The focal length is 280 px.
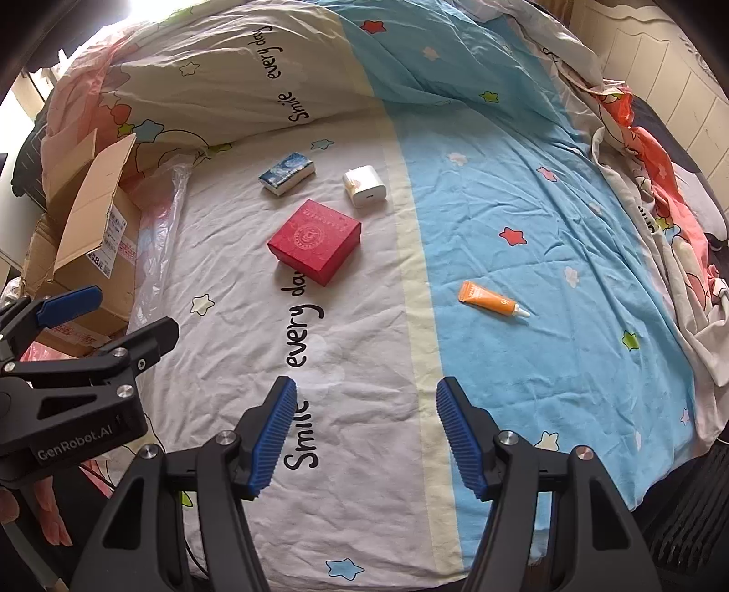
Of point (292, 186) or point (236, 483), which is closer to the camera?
point (236, 483)

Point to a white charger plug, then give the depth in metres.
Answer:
(365,186), 0.299 metres

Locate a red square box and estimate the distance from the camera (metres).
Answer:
(315,242), 0.263 metres

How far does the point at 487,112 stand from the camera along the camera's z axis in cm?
36.6

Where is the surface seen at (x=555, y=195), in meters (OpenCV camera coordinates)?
(0.269, -0.164, 0.305)

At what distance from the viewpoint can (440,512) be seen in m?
0.20

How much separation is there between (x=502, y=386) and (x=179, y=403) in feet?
1.10

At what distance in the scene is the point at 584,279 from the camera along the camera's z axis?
0.26 m

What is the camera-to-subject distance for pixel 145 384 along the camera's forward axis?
0.25 meters

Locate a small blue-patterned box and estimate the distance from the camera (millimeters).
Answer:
[287,173], 319 millimeters

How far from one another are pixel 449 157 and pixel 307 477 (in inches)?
16.82

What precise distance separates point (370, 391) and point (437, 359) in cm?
6.8

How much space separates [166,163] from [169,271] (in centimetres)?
21.2

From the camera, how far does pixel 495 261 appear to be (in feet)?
0.93

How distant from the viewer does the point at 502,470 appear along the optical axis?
0.06 m

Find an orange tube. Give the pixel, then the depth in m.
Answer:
(492, 299), 0.256 m

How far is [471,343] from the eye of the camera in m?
0.25

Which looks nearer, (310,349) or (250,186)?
(310,349)

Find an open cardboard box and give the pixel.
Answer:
(87, 242)

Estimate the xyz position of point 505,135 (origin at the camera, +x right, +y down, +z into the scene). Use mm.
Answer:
(230, -290, 350)

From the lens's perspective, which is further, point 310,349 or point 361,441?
point 310,349

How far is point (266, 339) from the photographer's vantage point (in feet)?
0.87
